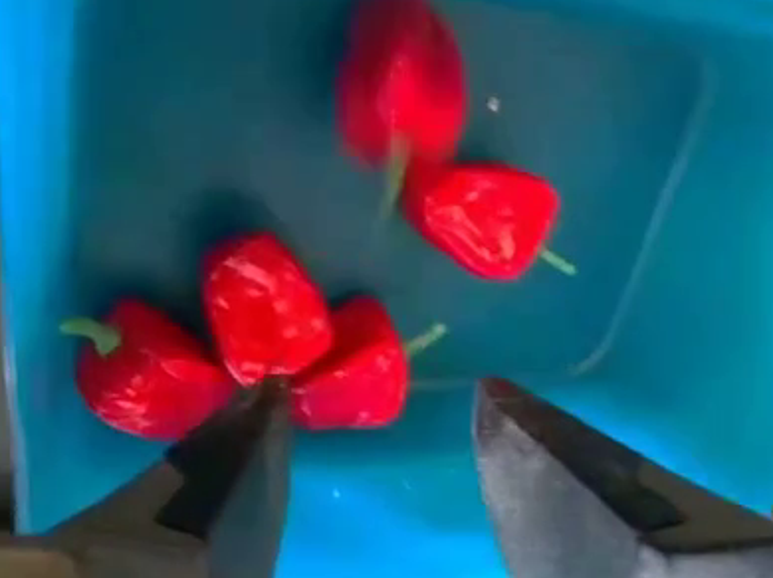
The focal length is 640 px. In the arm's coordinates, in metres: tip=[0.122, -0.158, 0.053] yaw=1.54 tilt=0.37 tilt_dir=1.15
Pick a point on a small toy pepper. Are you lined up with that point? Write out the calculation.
Small toy pepper: at (478, 208)
Spot straight below the gripper: (307, 289)
Offset right in the image: about 0.045 m
Offset up in the image: about 0.014 m
Image right, in the arm's axes = (cos(yaw), sin(yaw)) = (cos(1.54), sin(1.54)) = (0.031, 1.000)
Image up, in the arm's axes = (-sin(yaw), cos(yaw)) = (-1.000, 0.031)
Move = offset right * image right + offset up * image up = 0.045 * (0.031, 1.000) + 0.014 * (-1.000, 0.031) = (-0.013, 0.045) m
Target = tip + move = (0.122, -0.158) + (-0.013, 0.045) = (0.109, -0.113) m
Distance to move = sqrt((-0.013)^2 + 0.045^2) = 0.047 m
Lined up (within 0.02 m)? 0.047 >= 0.02, so no
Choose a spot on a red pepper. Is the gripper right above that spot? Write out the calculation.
Red pepper: at (153, 386)
Spot straight below the gripper: (307, 289)
Offset right in the image: about -0.037 m
Offset up in the image: about -0.015 m
Image right, in the arm's axes = (cos(yaw), sin(yaw)) = (cos(1.54), sin(1.54)) = (0.031, 1.000)
Image up, in the arm's axes = (-sin(yaw), cos(yaw)) = (-1.000, 0.031)
Move = offset right * image right + offset up * image up = -0.037 * (0.031, 1.000) + (-0.015) * (-1.000, 0.031) = (0.014, -0.037) m
Target = tip + move = (0.122, -0.158) + (0.014, -0.037) = (0.136, -0.195) m
Distance to move = sqrt(0.014^2 + (-0.037)^2) = 0.040 m
Lined up (within 0.02 m)? 0.040 >= 0.02, so no
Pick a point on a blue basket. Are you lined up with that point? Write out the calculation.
Blue basket: at (730, 105)
Spot straight below the gripper: (307, 289)
Offset right in the image: about 0.121 m
Offset up in the image: about 0.034 m
Image right, in the arm's axes = (cos(yaw), sin(yaw)) = (cos(1.54), sin(1.54)) = (0.031, 1.000)
Image up, in the arm's axes = (-sin(yaw), cos(yaw)) = (-1.000, 0.031)
Move = offset right * image right + offset up * image up = 0.121 * (0.031, 1.000) + 0.034 * (-1.000, 0.031) = (-0.030, 0.122) m
Target = tip + move = (0.122, -0.158) + (-0.030, 0.122) = (0.092, -0.036) m
Distance to move = sqrt((-0.030)^2 + 0.122^2) = 0.126 m
Lined up (within 0.02 m)? 0.126 >= 0.02, so no
